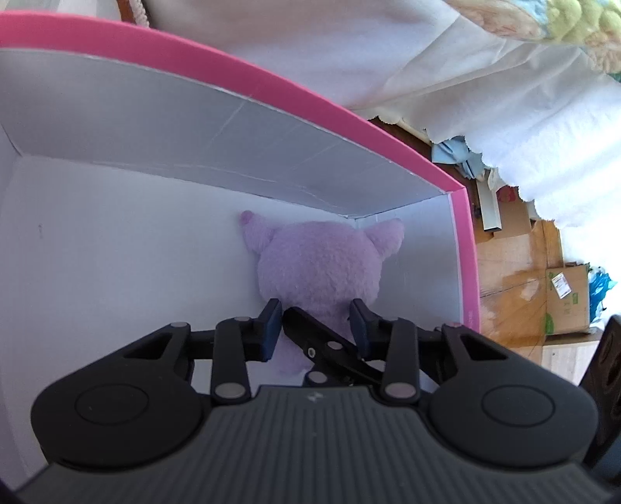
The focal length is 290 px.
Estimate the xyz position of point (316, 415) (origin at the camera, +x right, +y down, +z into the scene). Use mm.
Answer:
(1, 37, 52)

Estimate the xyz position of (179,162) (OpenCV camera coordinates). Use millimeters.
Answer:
(-72, -41, 141)

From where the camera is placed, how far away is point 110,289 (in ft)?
0.425

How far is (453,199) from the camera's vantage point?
0.193m

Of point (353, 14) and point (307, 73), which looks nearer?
point (353, 14)

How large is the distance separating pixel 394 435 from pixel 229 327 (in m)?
0.067

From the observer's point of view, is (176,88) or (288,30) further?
(288,30)

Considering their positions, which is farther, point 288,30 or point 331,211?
point 331,211

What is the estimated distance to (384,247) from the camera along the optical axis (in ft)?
0.569

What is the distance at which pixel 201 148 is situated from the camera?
0.423 feet

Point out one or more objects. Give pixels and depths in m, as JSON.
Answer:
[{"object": "purple plush toy", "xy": [318, 264], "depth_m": 0.153}, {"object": "pink box", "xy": [349, 116], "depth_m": 0.114}]

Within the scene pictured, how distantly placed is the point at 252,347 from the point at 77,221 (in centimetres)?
12.2

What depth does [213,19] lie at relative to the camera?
0.120m

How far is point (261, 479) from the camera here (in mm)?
36

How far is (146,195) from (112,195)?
2.2cm

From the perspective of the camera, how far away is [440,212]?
0.202m

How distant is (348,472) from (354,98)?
0.189 m

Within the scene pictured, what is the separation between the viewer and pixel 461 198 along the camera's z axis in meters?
0.188
